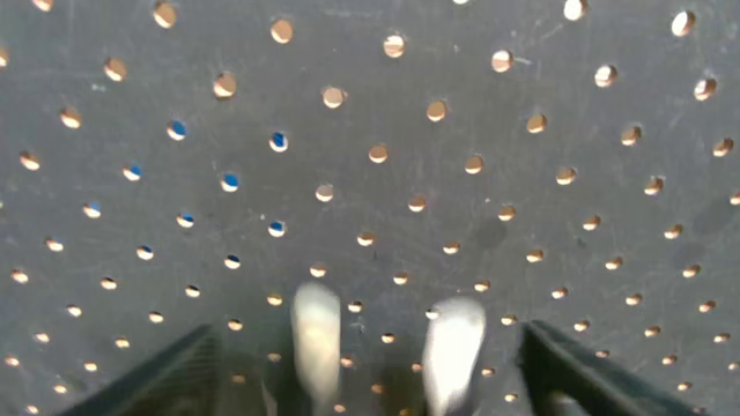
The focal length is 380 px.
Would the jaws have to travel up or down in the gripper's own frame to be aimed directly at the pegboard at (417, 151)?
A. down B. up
B
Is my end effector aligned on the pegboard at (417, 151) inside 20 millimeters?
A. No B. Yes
A
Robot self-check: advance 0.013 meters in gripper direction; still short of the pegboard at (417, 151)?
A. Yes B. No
A
